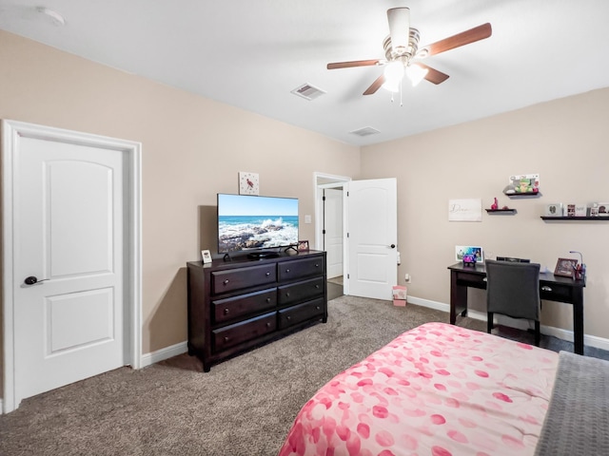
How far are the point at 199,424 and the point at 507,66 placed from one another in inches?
146

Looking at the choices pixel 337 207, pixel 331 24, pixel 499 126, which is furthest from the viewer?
pixel 337 207

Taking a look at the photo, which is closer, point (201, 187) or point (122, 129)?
point (122, 129)

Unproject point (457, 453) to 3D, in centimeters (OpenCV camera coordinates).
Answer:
(47, 70, 84)

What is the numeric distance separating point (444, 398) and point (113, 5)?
280 cm

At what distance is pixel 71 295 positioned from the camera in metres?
2.27

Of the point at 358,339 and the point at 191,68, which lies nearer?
the point at 191,68

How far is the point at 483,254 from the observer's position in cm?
360

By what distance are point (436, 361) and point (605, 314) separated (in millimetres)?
2857

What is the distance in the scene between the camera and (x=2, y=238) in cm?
192

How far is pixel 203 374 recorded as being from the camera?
2.39 m

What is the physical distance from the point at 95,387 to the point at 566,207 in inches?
193

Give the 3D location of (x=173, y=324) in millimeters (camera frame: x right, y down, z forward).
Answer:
(-1318, 973, 2734)

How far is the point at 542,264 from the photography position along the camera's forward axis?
3.17 m

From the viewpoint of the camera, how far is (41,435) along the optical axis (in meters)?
1.72

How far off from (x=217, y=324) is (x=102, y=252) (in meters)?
1.20

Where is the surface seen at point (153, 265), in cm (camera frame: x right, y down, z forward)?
(-144, 36, 259)

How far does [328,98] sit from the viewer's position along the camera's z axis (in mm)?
2973

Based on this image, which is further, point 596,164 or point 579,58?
point 596,164

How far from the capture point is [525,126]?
3256 millimetres

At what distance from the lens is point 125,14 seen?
178 cm

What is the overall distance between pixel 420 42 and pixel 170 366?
3.47m

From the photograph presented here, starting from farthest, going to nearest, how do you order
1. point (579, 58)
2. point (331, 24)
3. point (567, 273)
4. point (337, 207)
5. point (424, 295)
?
point (337, 207)
point (424, 295)
point (567, 273)
point (579, 58)
point (331, 24)
